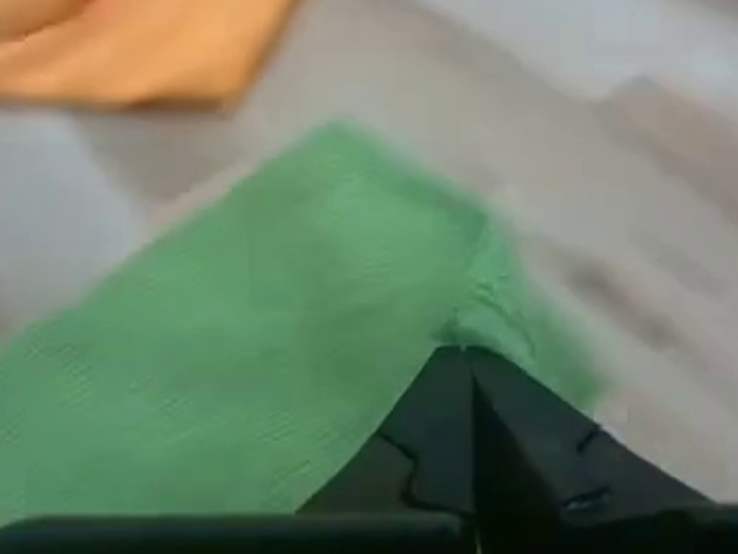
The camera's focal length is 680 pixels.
(1) Report the depth value at the spot at (559, 214). In mm, please.
Solution: 185 millimetres.
(2) Is it the case that the spot at (318, 398) is closer to the camera than the spot at (525, 65)?
Solution: Yes.
(3) What distance separates the spot at (586, 134) from the camera? In mm, please.
Solution: 202 millimetres.
(4) Let me know the depth of the spot at (208, 90). In mm, please.
Solution: 232 millimetres.
(5) Distance of the spot at (72, 552) from camera < 50 millimetres?
Solution: Yes.
(6) From where this photo was taken, how far away is the spot at (113, 118)? In mm, please.
Solution: 234 millimetres.
(7) how far the spot at (318, 398) from the spot at (586, 134)
In mm, please.
Solution: 113 millimetres.
